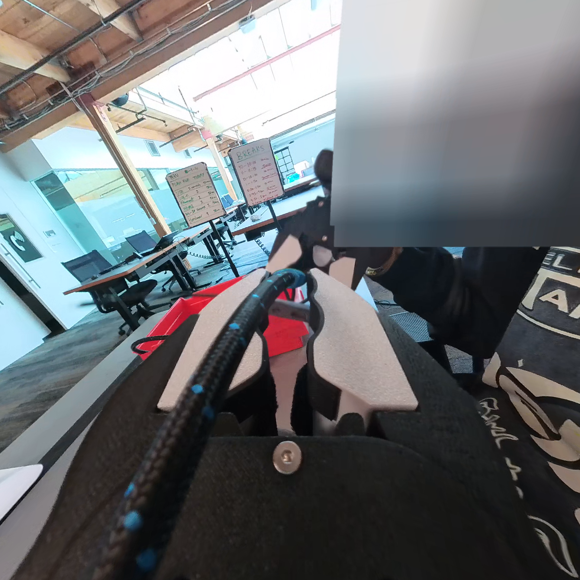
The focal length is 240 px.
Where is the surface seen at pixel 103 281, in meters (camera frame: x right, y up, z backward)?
(-1.661, 0.074, -2.171)

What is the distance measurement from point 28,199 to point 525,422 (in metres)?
6.531

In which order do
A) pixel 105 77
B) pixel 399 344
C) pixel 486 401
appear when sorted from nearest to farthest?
pixel 399 344
pixel 486 401
pixel 105 77

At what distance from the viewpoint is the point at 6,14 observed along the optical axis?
2.627 m

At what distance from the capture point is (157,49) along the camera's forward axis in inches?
131.36

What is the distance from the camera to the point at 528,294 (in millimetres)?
219

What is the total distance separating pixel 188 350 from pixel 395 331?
0.071 m

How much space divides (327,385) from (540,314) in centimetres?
24.1

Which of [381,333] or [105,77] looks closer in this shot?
[381,333]

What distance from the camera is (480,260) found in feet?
1.017

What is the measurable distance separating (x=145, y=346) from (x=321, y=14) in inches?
225.47

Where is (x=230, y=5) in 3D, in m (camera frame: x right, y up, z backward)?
(-0.744, 3.582, -3.064)

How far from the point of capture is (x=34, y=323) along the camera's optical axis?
3.902 metres

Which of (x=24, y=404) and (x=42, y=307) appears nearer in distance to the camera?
(x=24, y=404)

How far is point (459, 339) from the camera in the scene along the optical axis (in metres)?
0.341

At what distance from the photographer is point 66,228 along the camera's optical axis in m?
4.769

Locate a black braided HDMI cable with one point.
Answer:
(233, 326)

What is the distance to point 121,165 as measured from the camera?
13.312 feet

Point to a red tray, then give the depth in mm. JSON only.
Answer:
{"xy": [282, 332], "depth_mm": 417}
